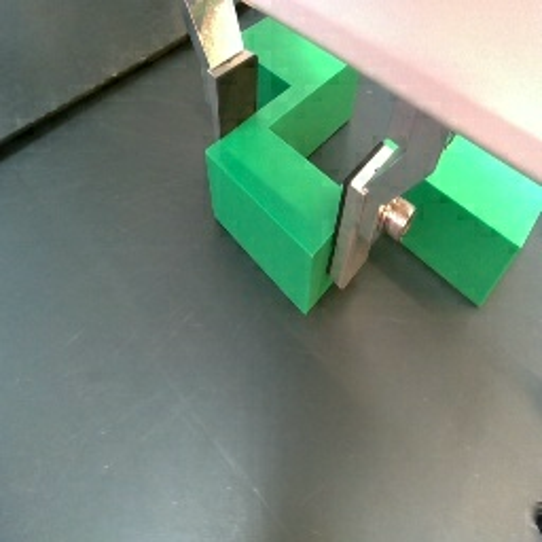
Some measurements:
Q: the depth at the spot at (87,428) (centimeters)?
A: 12 cm.
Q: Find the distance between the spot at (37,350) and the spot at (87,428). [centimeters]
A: 4 cm.
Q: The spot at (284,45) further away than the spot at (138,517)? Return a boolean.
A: True
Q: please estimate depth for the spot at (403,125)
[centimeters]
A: 10 cm.
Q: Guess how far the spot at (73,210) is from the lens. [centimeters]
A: 17 cm.
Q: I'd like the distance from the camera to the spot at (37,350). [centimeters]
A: 13 cm.
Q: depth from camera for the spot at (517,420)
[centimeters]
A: 12 cm.
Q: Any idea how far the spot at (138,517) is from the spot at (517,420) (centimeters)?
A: 13 cm.
